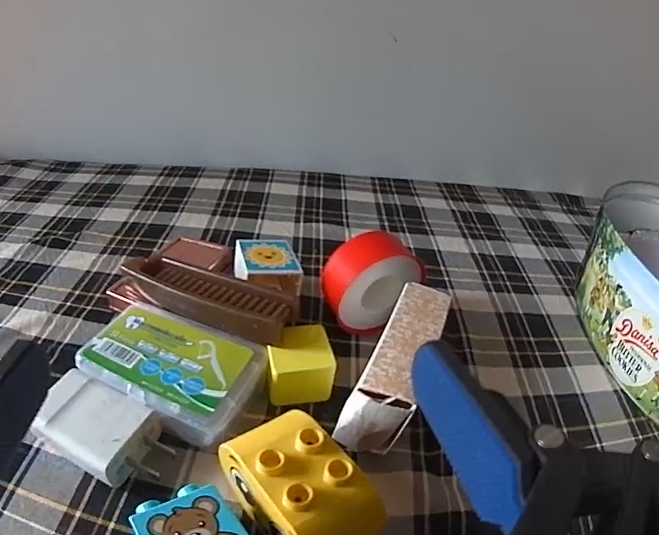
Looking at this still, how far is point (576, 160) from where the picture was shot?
426 millimetres

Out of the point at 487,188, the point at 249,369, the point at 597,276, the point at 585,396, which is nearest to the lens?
the point at 249,369

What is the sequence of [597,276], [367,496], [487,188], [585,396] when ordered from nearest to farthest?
[367,496], [585,396], [597,276], [487,188]

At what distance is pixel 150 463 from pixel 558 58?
1.544 feet

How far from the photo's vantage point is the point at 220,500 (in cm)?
12.3

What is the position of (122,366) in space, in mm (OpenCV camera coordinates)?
(-87, 45, 170)

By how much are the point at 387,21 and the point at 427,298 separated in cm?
27.3

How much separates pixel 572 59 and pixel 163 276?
431 mm

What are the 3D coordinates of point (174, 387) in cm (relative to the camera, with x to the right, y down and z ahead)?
(-6.2, 5.1, 16.7)

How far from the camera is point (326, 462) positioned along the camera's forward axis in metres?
0.133

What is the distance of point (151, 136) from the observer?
402 mm

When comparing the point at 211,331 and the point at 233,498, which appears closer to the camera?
the point at 233,498

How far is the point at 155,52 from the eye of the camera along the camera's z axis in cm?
35.5

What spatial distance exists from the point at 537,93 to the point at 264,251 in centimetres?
33.4

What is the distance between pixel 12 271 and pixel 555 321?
0.371m

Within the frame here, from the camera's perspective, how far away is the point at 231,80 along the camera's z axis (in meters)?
0.375

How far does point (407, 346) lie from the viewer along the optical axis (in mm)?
181

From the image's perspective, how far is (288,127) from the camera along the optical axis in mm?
404

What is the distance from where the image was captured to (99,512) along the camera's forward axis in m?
0.135

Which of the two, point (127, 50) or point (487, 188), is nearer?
point (127, 50)

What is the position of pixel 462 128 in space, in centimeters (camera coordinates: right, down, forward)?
(13.7, -13.2, 40.7)

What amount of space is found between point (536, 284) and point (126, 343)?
0.895ft

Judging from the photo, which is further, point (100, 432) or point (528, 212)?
point (528, 212)
